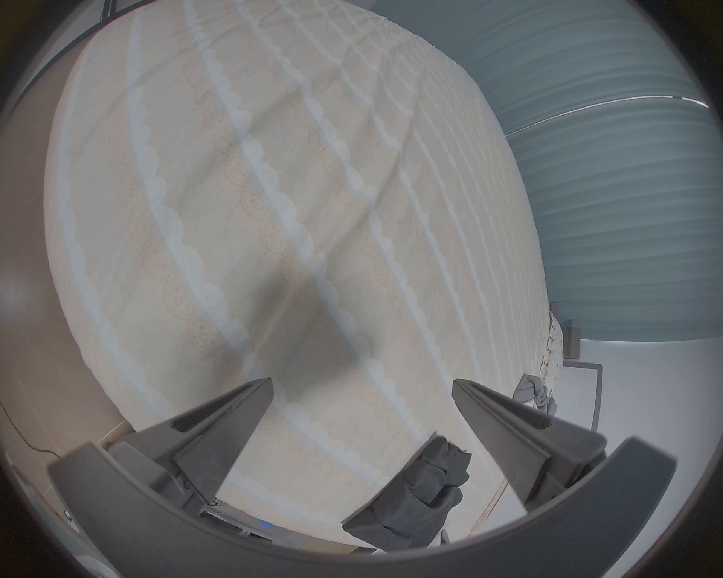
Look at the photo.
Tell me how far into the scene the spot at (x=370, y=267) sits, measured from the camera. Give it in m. 0.176
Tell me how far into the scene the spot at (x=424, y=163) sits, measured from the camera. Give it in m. 0.230
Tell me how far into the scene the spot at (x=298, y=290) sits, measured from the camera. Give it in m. 0.139
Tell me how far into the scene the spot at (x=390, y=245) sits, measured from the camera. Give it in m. 0.191
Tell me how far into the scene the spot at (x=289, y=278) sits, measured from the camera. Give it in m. 0.136
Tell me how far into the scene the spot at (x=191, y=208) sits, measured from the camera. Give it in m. 0.098
